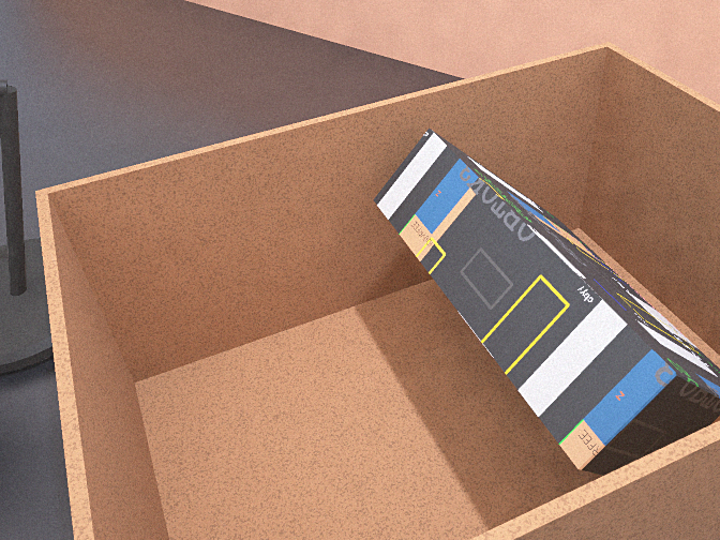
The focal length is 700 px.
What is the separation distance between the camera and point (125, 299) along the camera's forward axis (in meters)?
0.473

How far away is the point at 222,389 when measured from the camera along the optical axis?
507 mm

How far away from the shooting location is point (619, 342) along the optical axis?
0.309 meters

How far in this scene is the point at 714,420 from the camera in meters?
0.330

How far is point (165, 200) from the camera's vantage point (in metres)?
0.441

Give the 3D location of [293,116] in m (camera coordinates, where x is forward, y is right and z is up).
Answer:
(0.809, -0.076, 0.176)

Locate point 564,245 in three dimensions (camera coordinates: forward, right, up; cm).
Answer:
(40.8, 12.1, 1.4)

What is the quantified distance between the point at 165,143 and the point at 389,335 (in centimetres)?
39.4

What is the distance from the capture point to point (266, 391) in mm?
502

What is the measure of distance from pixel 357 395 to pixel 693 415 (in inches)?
9.26

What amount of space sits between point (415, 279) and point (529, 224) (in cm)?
19.7

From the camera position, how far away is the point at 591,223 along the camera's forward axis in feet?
1.932

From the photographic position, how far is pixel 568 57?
1.617 ft

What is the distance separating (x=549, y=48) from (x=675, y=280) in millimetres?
348

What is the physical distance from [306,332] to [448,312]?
0.111 metres

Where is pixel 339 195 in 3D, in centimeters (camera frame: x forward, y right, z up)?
(48.9, -1.4, 5.2)

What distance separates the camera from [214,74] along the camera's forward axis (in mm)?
907

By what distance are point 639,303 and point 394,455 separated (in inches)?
7.16
